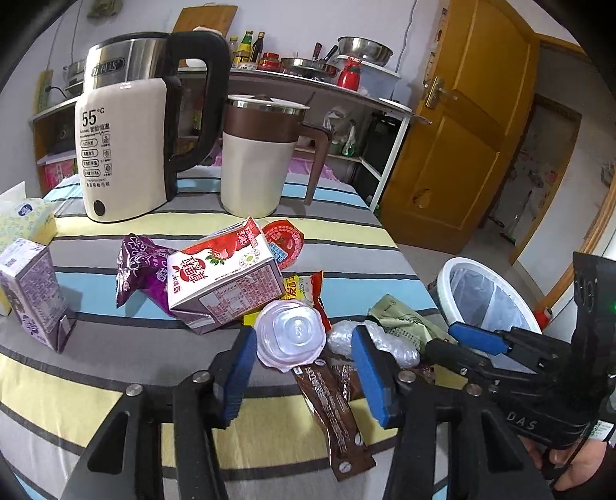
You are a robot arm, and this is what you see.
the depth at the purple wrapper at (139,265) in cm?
13 cm.
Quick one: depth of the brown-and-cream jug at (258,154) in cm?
21 cm.
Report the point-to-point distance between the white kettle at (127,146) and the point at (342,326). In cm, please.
27 cm.
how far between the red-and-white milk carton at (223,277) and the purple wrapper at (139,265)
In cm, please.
6 cm.
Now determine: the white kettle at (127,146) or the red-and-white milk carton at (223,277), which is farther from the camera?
The white kettle.
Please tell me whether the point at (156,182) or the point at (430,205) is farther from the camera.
The point at (430,205).
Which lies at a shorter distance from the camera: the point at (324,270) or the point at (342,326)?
The point at (342,326).
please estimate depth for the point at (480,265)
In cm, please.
33 cm.
